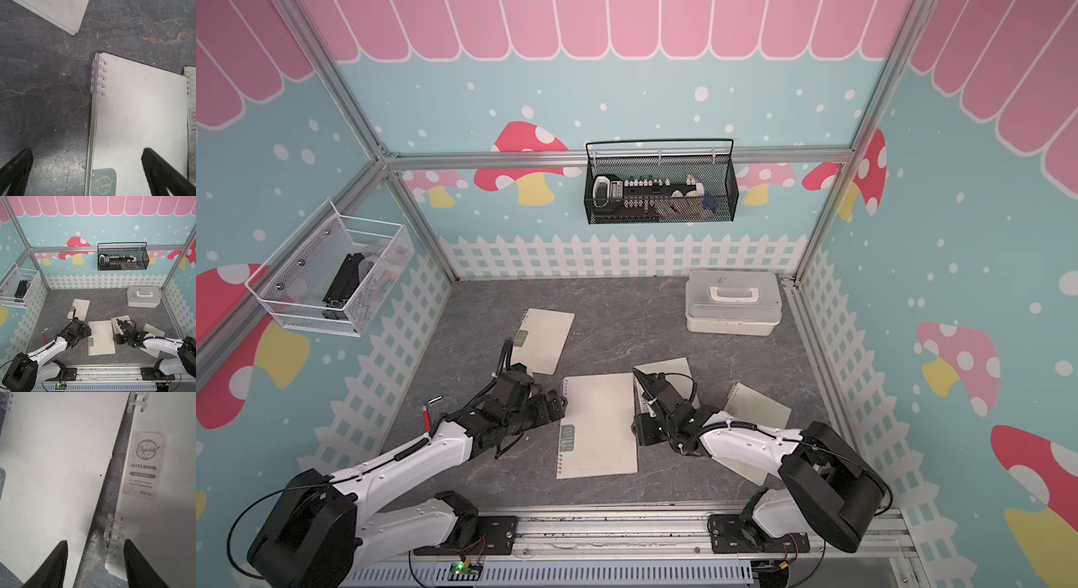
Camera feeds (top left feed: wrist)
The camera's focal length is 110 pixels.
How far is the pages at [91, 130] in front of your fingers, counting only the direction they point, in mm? 46 millimeters
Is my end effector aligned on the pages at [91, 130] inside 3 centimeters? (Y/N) Y
